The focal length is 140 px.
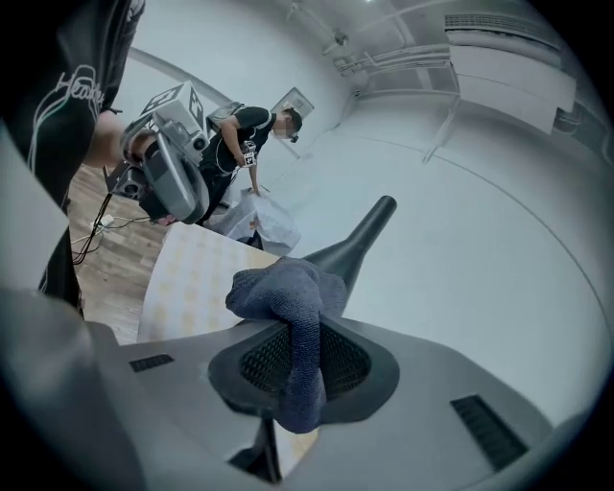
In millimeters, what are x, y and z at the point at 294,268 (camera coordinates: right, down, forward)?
(-9, 19, 113)

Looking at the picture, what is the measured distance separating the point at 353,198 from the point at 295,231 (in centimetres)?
71.8

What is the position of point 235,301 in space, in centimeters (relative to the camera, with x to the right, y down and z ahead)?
(-6.0, 5.0, 11.2)

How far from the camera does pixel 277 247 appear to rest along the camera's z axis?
6.275 ft

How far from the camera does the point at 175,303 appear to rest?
289 millimetres

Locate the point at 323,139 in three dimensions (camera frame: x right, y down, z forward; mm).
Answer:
(320, -1805, 2191)

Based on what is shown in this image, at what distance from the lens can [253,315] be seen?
0.102 m

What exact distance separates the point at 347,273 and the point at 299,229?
153.8cm

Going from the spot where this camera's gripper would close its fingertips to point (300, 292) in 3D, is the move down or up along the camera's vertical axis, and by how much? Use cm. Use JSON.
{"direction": "up", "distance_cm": 1.9}

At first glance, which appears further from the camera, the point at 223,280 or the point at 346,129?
the point at 346,129

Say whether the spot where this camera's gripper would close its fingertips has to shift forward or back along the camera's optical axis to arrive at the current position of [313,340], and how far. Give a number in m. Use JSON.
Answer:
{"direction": "back", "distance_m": 0.019}

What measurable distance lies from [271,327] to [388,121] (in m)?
2.299

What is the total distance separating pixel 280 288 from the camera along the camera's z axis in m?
0.100

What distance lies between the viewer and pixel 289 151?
2221mm

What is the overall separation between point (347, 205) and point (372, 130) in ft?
3.825

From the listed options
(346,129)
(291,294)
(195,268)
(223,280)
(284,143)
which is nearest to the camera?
(291,294)

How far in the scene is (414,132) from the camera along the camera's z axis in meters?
1.058

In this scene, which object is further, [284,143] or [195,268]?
[284,143]

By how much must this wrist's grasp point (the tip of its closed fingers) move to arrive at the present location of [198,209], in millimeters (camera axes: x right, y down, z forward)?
(-95, -85, 12)

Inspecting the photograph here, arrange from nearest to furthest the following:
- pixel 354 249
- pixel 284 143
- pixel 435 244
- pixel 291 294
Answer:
pixel 291 294
pixel 354 249
pixel 435 244
pixel 284 143

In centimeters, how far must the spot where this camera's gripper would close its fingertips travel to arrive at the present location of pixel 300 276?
2.8

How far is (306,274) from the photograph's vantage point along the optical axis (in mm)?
112

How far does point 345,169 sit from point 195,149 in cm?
172.9

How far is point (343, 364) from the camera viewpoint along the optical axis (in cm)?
7.1

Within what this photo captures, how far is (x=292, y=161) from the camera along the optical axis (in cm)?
233.9

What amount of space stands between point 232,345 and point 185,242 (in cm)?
55.7

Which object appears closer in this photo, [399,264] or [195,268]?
[195,268]
